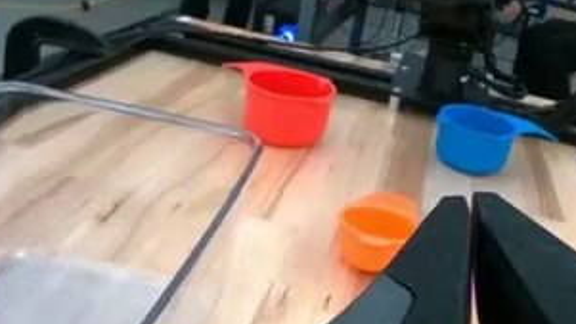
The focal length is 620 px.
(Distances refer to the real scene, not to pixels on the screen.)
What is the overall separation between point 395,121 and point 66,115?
1.087 feet

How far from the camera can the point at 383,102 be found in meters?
0.749

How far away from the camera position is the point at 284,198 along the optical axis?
506mm

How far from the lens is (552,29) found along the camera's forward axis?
234.7cm

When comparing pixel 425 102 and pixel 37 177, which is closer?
pixel 37 177

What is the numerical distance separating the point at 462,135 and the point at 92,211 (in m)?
0.328

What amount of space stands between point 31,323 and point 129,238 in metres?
0.089

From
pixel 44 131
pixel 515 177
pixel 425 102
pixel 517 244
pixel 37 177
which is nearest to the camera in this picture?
pixel 517 244

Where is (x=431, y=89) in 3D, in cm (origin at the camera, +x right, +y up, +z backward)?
(17.6, 8.9, -74.0)

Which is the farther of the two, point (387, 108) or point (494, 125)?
point (387, 108)

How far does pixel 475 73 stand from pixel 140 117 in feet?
1.300

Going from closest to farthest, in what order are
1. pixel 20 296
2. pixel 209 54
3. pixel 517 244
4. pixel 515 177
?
pixel 517 244 < pixel 20 296 < pixel 515 177 < pixel 209 54

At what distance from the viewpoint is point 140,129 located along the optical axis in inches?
23.11

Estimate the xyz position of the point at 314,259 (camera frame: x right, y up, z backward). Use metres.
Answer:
(0.021, -0.066, -0.435)

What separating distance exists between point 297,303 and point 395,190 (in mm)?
186

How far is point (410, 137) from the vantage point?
0.662m

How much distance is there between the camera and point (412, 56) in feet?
2.517

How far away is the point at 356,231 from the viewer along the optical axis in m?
0.414

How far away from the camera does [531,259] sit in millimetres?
75

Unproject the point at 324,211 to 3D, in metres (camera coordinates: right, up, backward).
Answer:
(0.031, -0.039, -0.494)

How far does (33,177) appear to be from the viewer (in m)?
0.492

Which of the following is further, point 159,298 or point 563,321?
point 159,298

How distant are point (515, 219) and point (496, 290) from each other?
1.2cm
